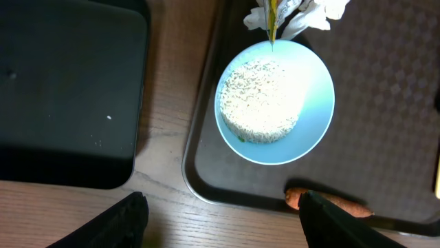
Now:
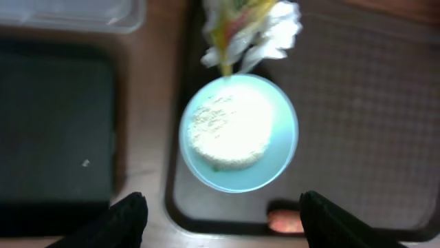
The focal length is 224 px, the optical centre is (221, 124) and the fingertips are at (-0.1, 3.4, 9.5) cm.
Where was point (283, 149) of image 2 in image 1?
[314, 127]
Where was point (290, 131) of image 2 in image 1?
[324, 109]
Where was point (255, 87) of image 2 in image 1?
[297, 57]
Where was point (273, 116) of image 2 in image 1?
[308, 91]
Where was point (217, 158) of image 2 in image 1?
[245, 127]
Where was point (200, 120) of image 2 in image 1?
[234, 86]
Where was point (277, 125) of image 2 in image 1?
[311, 101]
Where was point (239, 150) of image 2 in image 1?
[268, 123]
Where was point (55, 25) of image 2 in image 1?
out of view
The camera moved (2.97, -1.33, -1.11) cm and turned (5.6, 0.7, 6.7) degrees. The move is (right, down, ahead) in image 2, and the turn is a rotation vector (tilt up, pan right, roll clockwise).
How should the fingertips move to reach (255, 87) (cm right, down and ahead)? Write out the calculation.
In image 1: (297, 57)
Lens distortion: small
Corrected for the turn = (297, 57) rotated by (-5.6, -0.7, -6.7) degrees = (285, 72)
Shift in x = 285 - 255 = 30 px
Pixels from centre = 285 - 221 = 64 px
Depth = (focal length * move right - pixels from centre * move ahead) / shift = (224 * 2.97 - 64 * (-1.11)) / 30 = (665.28 - (-71.04)) / 30 = 736.32 / 30 = 24.5 cm
Right of the camera = (x - centre x) * depth / focal length = (255 - 221) * 24.5 / 224 = 3.7 cm
Down from the camera = (y - centre y) * depth / focal length = (87 - 124) * 24.5 / 224 = -4.0 cm
From the fingertips = (right, down, depth) - fingertips = (3.7, -4.0, 24.5) - (-0.1, 3.4, 9.5) = (3.8, -7.4, 15.0) cm
Is that point where the fingertips would close? no
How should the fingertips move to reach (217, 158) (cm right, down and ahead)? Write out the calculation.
In image 1: (245, 127)
Lens distortion: small
Corrected for the turn = (245, 127) rotated by (-5.6, -0.7, -6.7) degrees = (244, 146)
Shift in x = 244 - 217 = 27 px
Pixels from centre = 244 - 221 = 23 px
Depth = (focal length * move right - pixels from centre * move ahead) / shift = (224 * 2.97 - 23 * (-1.11)) / 27 = (665.28 - (-25.53)) / 27 = 690.81 / 27 = 25.6 cm
Right of the camera = (x - centre x) * depth / focal length = (217 - 221) * 25.6 / 224 = -0.5 cm
Down from the camera = (y - centre y) * depth / focal length = (158 - 124) * 25.6 / 224 = 3.9 cm
From the fingertips = (right, down, depth) - fingertips = (-0.5, 3.9, 25.6) - (-0.1, 3.4, 9.5) = (-0.4, 0.5, 16.1) cm
Is that point where the fingertips would close? no
